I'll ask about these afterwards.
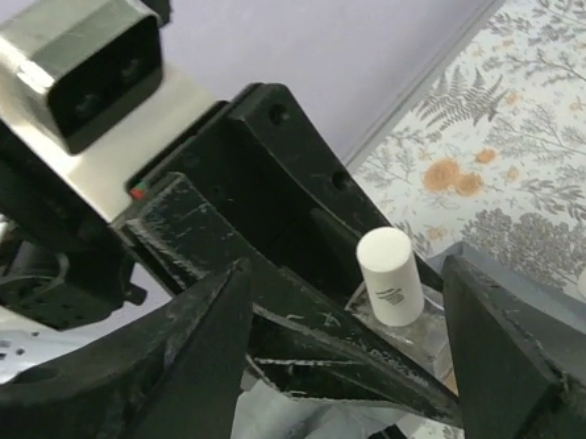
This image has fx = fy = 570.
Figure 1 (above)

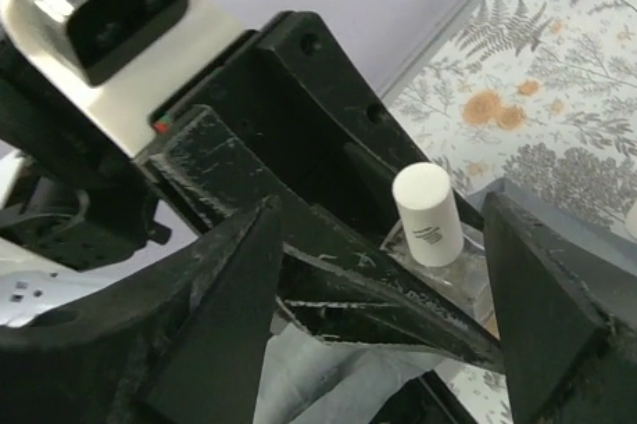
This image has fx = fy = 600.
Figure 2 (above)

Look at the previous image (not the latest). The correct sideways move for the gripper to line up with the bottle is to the right.
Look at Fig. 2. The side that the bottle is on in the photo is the right.
